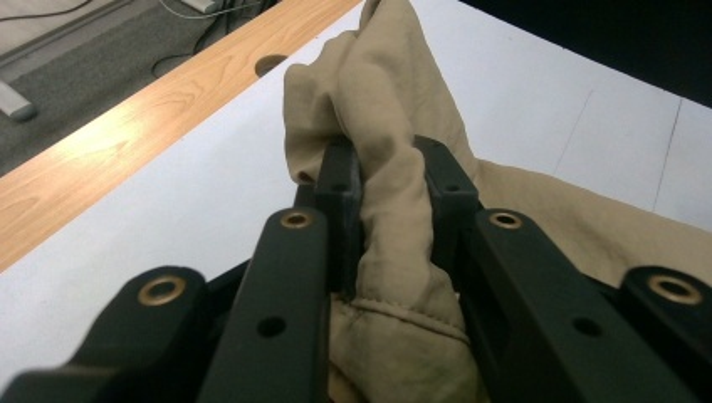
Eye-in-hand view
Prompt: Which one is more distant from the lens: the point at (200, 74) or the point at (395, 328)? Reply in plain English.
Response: Of the two, the point at (200, 74) and the point at (395, 328), the farther is the point at (200, 74).

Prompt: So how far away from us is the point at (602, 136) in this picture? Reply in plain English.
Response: The distance from the camera to the point at (602, 136) comes out to 384 mm.

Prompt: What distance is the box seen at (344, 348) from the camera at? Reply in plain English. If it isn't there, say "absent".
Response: absent

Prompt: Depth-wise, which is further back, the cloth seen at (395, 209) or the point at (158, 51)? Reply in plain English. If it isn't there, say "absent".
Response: Measured from the camera, the farther of the cloth seen at (395, 209) and the point at (158, 51) is the point at (158, 51).

